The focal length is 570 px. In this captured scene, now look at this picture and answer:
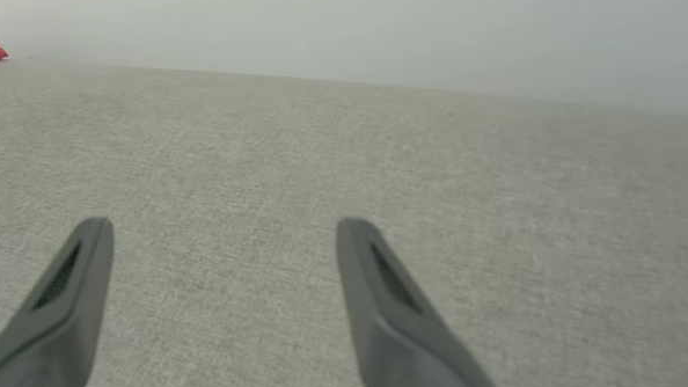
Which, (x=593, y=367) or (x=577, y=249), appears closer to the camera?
(x=593, y=367)

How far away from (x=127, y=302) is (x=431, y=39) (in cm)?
42.6

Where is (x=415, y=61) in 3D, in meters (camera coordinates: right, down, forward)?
(0.066, -0.127, 0.579)

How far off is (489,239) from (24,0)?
0.66 m

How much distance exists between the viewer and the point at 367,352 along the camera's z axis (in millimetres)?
88

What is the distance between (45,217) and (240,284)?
0.12 m

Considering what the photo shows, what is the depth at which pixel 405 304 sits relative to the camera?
89 millimetres

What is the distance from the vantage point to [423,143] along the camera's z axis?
34.2 cm

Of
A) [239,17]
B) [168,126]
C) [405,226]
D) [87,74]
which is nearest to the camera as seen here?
[405,226]

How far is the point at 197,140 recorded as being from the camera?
1.112 feet

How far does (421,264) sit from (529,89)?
0.37 meters

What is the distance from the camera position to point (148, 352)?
203 mm

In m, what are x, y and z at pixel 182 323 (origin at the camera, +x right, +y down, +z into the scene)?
(-0.063, 0.052, 0.216)

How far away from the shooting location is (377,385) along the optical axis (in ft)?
0.28

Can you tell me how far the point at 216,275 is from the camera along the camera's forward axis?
0.24 metres

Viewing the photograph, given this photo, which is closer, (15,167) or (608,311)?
(608,311)

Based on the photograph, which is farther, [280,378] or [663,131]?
[663,131]

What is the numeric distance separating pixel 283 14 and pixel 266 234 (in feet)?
1.26

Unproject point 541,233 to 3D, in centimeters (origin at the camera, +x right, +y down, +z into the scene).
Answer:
(8.4, 1.8, 27.1)

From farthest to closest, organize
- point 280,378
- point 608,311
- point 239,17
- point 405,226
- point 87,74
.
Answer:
point 239,17
point 87,74
point 405,226
point 608,311
point 280,378

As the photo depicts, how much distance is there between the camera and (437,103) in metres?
0.41

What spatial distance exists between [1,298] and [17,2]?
1.937ft

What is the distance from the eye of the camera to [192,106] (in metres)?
0.39
